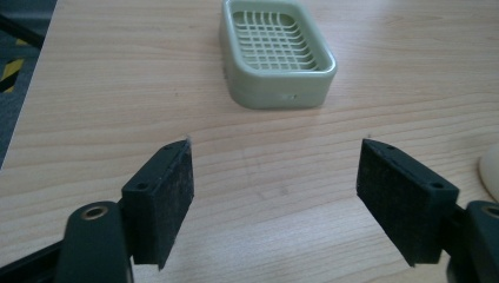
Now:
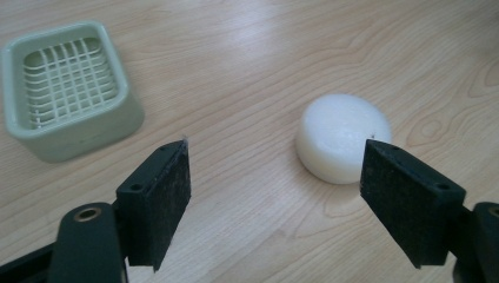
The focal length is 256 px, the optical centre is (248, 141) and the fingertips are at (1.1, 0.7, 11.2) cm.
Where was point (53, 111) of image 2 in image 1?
[257, 63]
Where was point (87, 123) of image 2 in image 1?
[298, 81]
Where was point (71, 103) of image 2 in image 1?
[271, 61]
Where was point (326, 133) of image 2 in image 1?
out of view
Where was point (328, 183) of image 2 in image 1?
out of view
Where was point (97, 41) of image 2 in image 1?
[290, 19]
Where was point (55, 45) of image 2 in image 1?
[257, 11]
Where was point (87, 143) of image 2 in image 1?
[283, 99]
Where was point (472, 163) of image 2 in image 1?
out of view
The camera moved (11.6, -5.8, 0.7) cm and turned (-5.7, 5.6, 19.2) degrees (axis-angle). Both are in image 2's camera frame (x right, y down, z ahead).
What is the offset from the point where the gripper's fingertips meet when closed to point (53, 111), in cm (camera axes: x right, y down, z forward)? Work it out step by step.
In image 1: (257, 63)
Lens distortion: small
Without the rotation = (257, 63) rotated by (5.7, -5.6, -19.2) degrees = (201, 40)
Parallax in x = 201 - 53 = 148 px
Pixels from centre = 201 - 248 = -47 px
Depth = (focal length * move right - pixels from centre * move ahead) / parallax = (256 * 11.6 - (-47) * 0.7) / 148 = (2969.6 - (-32.9)) / 148 = 3002.5 / 148 = 20.3 cm
Right of the camera: about -15.7 cm
Down from the camera: about -2.4 cm
From the fingertips = (right, down, depth) - fingertips = (-15.7, -2.4, 20.3) - (1.1, 0.7, 11.2) = (-16.8, -3.1, 9.1) cm
Would closing now pinch that exact spot? no
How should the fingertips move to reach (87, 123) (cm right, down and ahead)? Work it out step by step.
In image 1: (298, 81)
Lens distortion: small
Without the rotation = (298, 81) rotated by (5.7, -5.6, -19.2) degrees = (247, 45)
Parallax in x = 247 - 87 = 160 px
Pixels from centre = 247 - 248 = -1 px
Depth = (focal length * move right - pixels from centre * move ahead) / parallax = (256 * 11.6 - (-1) * 0.7) / 160 = (2969.6 - (-0.7)) / 160 = 2970.3 / 160 = 18.6 cm
Right of the camera = (x - centre x) * depth / focal length = (87 - 248) * 18.6 / 256 = -11.7 cm
Down from the camera = (y - centre y) * depth / focal length = (123 - 141) * 18.6 / 256 = -1.3 cm
From the fingertips = (right, down, depth) - fingertips = (-11.7, -1.3, 18.6) - (1.1, 0.7, 11.2) = (-12.8, -2.0, 7.4) cm
Would closing now pinch that exact spot? no
